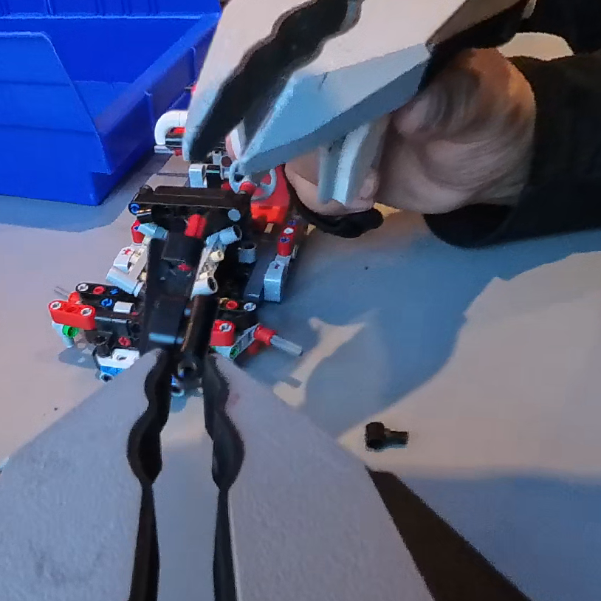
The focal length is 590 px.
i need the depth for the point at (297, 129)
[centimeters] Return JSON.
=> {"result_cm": 17.3}
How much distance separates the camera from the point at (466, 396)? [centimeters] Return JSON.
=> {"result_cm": 25.9}
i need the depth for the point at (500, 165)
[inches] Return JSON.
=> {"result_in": 11.9}
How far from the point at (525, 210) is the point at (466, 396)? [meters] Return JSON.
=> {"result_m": 0.111}
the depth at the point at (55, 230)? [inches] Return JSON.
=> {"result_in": 14.1}
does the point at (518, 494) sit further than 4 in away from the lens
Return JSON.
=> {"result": true}
